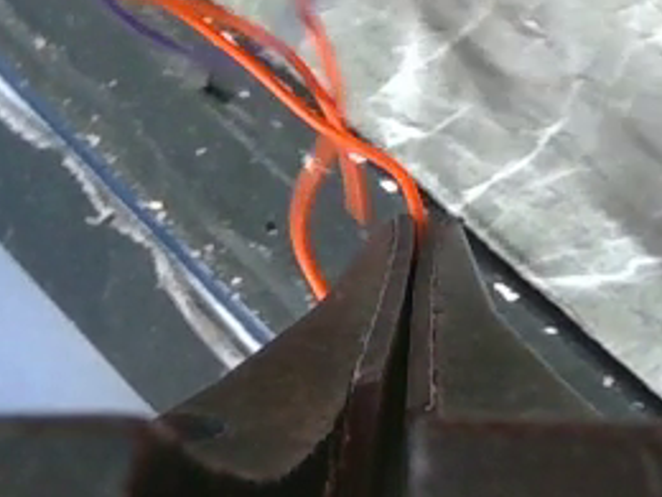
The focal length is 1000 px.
the surface at (194, 197) depth ... 24.2 cm
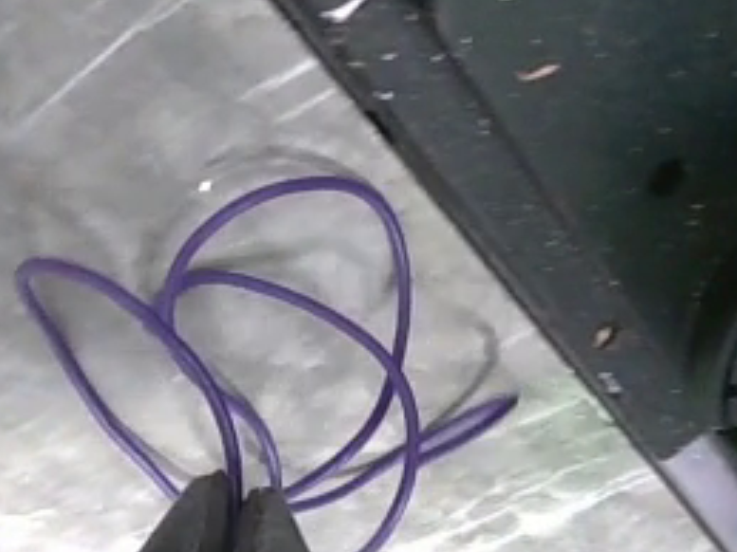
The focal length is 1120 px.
the surface at (29, 337) depth ... 15.3 cm
